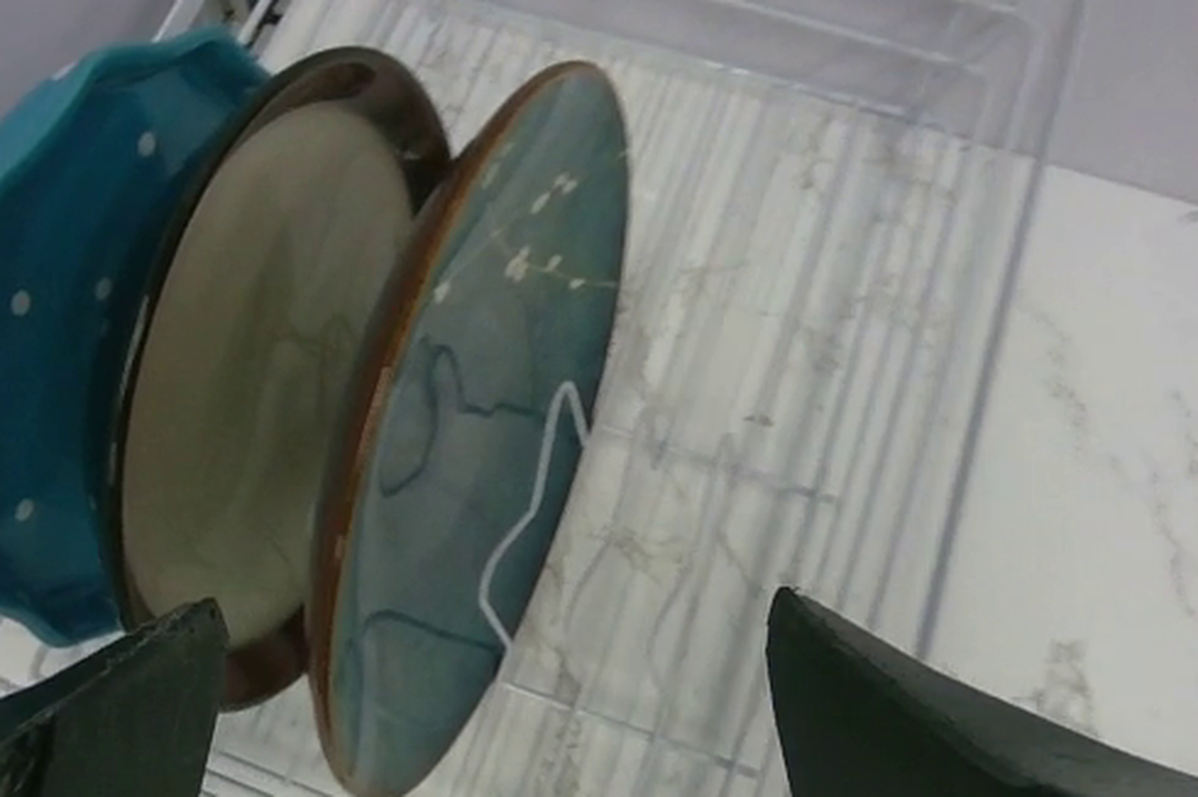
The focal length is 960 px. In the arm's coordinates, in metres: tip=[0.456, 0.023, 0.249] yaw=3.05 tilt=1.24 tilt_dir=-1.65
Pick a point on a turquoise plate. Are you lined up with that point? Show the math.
Turquoise plate: pixel (45, 231)
Where the gripper would land if lowered vertically: (527, 766)
Gap right in the image ≈ -0.121 m
Gap up in the image ≈ 0.121 m
Image right, in the arm's axes = (cos(yaw), sin(yaw)) = (cos(3.05), sin(3.05)) = (-0.996, 0.091)
Image up, in the arm's axes = (-sin(yaw), cos(yaw)) = (-0.091, -0.996)
Move = gap right × image right + gap up × image up = -0.121 × (-0.996, 0.091) + 0.121 × (-0.091, -0.996) = (0.110, -0.132) m
Goal = tip + move = (0.456, 0.023) + (0.110, -0.132) = (0.566, -0.109) m
Length of the move = √(0.110² + (-0.132)²) = 0.172 m
Lined up (within 0.02 m)? 0.172 ≥ 0.02, so no
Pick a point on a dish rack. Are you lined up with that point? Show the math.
Dish rack: pixel (839, 84)
Where the gripper would land if lowered vertically: (527, 766)
Gap right in the image ≈ 0.153 m
Gap up in the image ≈ 0.306 m
Image right, in the arm's axes = (cos(yaw), sin(yaw)) = (cos(3.05), sin(3.05)) = (-0.996, 0.091)
Image up, in the arm's axes = (-sin(yaw), cos(yaw)) = (-0.091, -0.996)
Move = gap right × image right + gap up × image up = 0.153 × (-0.996, 0.091) + 0.306 × (-0.091, -0.996) = (-0.180, -0.291) m
Goal = tip + move = (0.456, 0.023) + (-0.180, -0.291) = (0.276, -0.268) m
Length of the move = √((-0.180)² + (-0.291)²) = 0.342 m
Lined up (within 0.02 m)? 0.342 ≥ 0.02, so no
